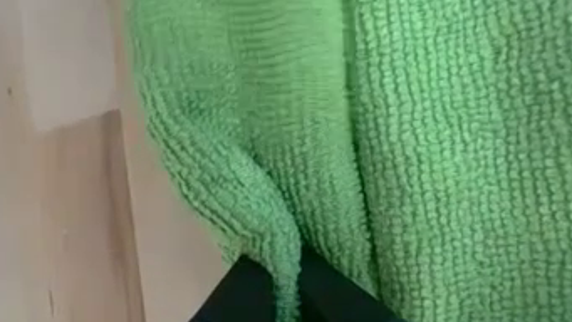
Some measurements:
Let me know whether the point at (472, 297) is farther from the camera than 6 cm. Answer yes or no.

yes

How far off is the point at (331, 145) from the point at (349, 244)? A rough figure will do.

2 cm

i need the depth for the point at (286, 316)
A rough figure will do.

9 cm

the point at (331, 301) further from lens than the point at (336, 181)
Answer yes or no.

no

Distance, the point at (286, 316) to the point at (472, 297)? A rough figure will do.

3 cm

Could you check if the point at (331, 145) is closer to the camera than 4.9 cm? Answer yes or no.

no

